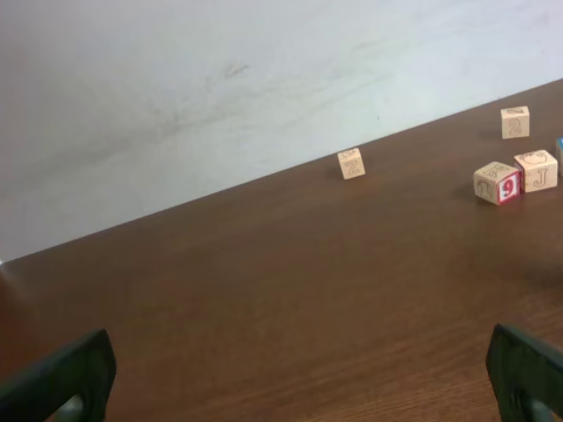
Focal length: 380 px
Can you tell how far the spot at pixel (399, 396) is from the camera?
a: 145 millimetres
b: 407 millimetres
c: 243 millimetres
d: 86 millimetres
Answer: c
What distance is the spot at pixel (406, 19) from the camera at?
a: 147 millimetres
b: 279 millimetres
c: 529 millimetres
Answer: c
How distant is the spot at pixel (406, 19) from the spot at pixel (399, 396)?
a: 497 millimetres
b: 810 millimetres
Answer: a
